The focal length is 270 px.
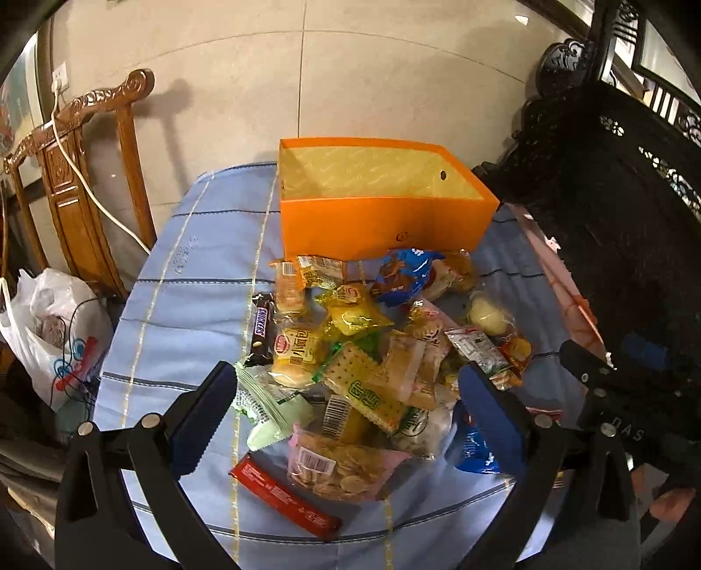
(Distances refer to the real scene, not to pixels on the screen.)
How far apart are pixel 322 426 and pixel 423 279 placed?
0.702 feet

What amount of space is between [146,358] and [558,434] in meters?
0.403

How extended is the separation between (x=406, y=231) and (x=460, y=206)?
0.092 m

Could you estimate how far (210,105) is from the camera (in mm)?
416

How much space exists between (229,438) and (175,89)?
643 mm

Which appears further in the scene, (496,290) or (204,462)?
(496,290)

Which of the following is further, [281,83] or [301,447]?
[281,83]

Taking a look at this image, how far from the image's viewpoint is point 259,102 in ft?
1.418

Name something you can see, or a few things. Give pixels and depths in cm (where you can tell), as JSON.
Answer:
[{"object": "pink chip bag", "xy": [346, 469], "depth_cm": 19.8}, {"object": "white plastic bag", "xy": [53, 333]}, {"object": "red bar", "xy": [285, 498], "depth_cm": 20.0}, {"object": "blue striped cloth", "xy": [189, 307], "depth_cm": 33.4}, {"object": "empty orange box", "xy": [381, 219], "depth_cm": 35.7}, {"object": "carved wooden chair", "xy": [67, 188]}]

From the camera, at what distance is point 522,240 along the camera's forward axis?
51.5 centimetres

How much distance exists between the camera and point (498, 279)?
1.393 ft

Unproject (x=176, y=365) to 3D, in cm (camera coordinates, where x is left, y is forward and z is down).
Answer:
(21.6, 28.1, 9.5)

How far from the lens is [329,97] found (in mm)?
442

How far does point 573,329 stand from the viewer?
37.5cm

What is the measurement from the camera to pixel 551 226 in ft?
1.500

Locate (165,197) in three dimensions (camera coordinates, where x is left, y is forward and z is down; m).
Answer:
(0.493, 0.575, -0.251)

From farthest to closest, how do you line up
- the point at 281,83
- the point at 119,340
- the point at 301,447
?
the point at 281,83 > the point at 119,340 > the point at 301,447

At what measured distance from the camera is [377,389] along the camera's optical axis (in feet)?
0.775
